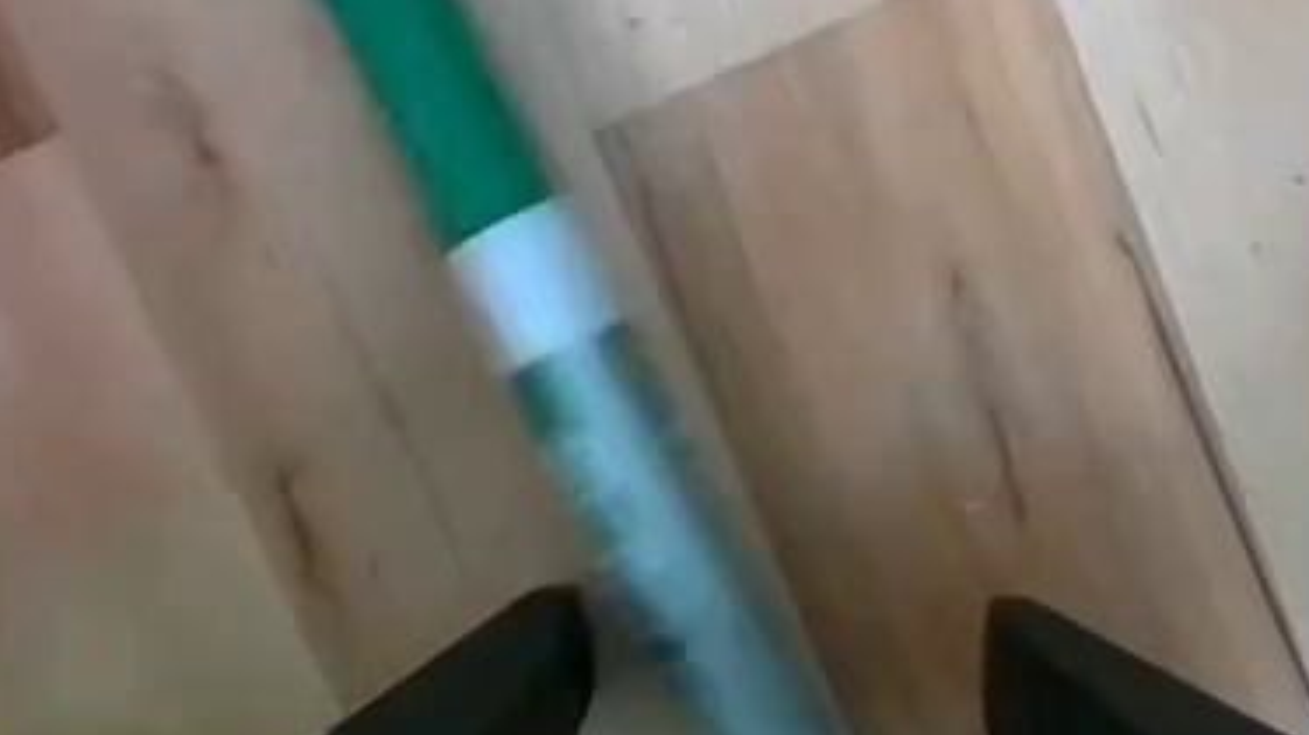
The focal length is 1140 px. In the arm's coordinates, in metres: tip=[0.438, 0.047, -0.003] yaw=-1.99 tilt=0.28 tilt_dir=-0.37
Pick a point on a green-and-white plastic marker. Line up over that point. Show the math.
Green-and-white plastic marker: pixel (579, 453)
Spot straight below the gripper: (797, 659)
Offset right in the picture ≈ -0.018 m
Offset up in the picture ≈ 0.021 m
Picture right, in the arm's axes = (cos(yaw), sin(yaw)) = (cos(-1.99), sin(-1.99)) = (-0.407, -0.913)
Picture up, in the arm's axes = (-sin(yaw), cos(yaw)) = (0.913, -0.407)
Move = offset right × picture right + offset up × picture up = -0.018 × (-0.407, -0.913) + 0.021 × (0.913, -0.407) = (0.026, 0.008) m
Target = tip + move = (0.438, 0.047) + (0.026, 0.008) = (0.464, 0.055) m
Distance to move = √(0.026² + 0.008²) = 0.027 m
Already lined up (within 0.02 m)? 0.027 ≥ 0.02, so no
